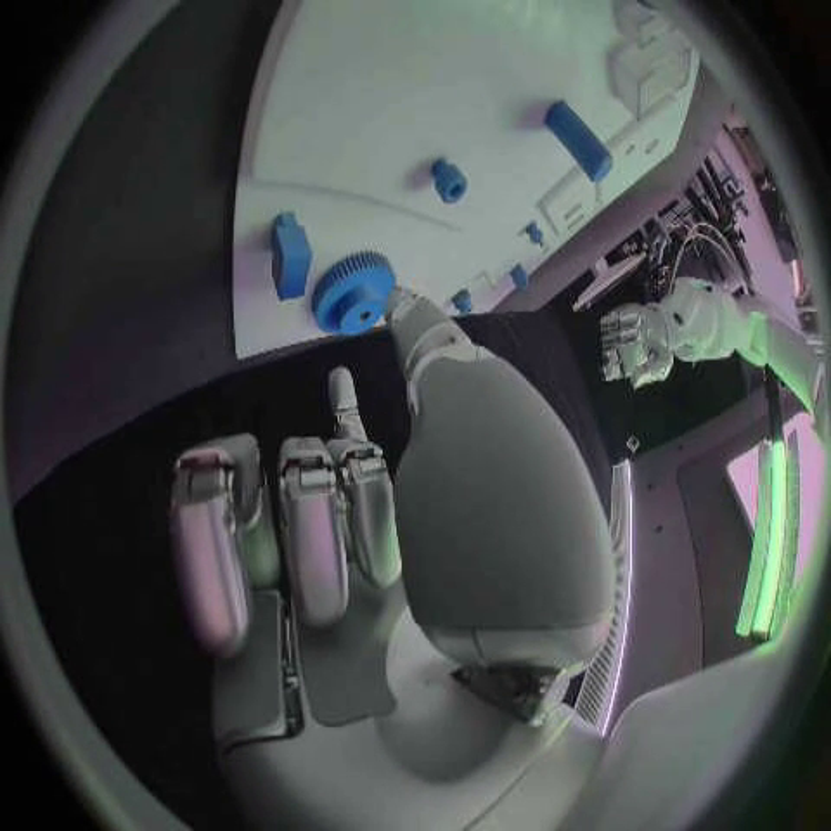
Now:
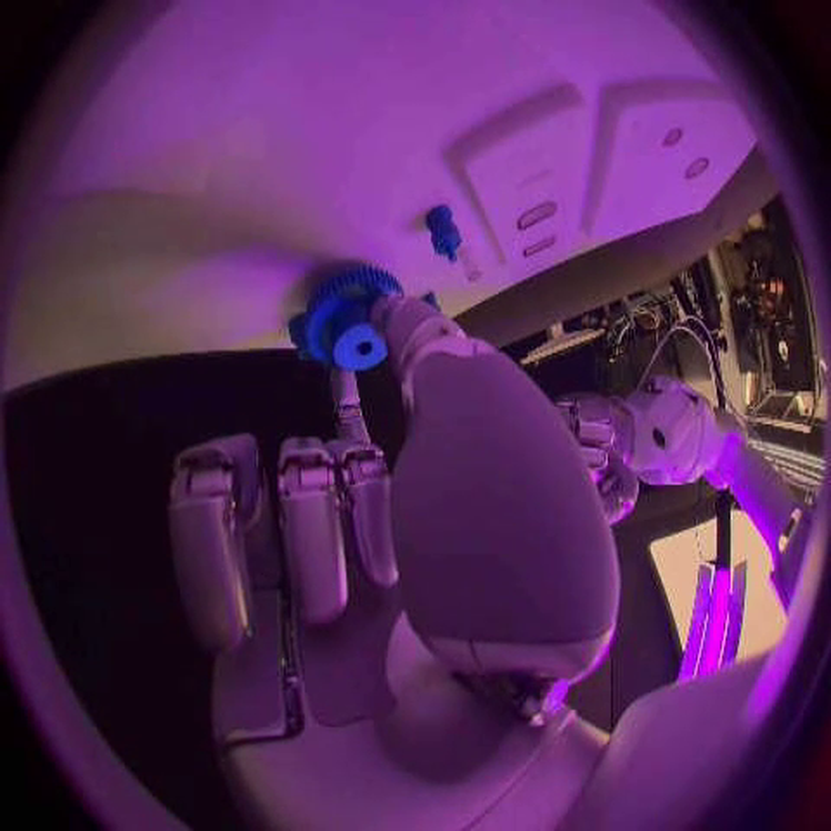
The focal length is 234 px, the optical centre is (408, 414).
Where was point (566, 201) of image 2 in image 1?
[585, 198]
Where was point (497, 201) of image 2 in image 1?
[556, 214]
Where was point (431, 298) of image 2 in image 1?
[521, 267]
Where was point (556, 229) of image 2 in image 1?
[583, 210]
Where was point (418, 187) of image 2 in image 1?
[526, 219]
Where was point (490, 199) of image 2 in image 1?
[553, 214]
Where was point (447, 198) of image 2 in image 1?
[535, 218]
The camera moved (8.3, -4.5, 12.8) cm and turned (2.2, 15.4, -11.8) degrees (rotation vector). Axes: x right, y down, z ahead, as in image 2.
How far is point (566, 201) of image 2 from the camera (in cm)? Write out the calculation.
Same point in image 1: (585, 198)
Lens distortion: too large to triangulate
Estimated depth ≈ 8.9 cm
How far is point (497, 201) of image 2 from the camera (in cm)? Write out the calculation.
Same point in image 1: (556, 214)
Lens distortion: too large to triangulate
Estimated depth ≈ 8.6 cm
